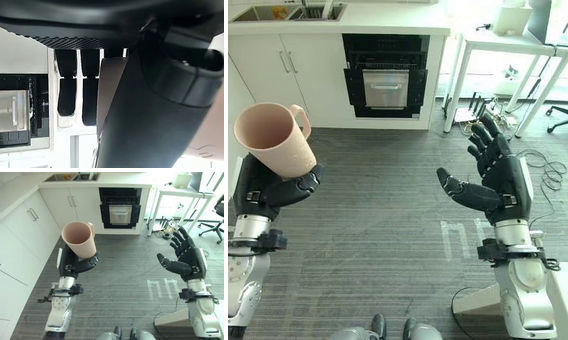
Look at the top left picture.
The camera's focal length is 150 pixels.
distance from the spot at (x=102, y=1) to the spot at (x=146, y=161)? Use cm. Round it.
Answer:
8 cm
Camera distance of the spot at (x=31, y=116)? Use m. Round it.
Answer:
1.21 m
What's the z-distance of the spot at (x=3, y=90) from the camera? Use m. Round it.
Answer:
1.02 m
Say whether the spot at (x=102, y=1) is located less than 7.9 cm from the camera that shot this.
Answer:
yes
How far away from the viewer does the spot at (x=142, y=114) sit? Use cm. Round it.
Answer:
8 cm
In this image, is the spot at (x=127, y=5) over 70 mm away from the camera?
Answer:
no
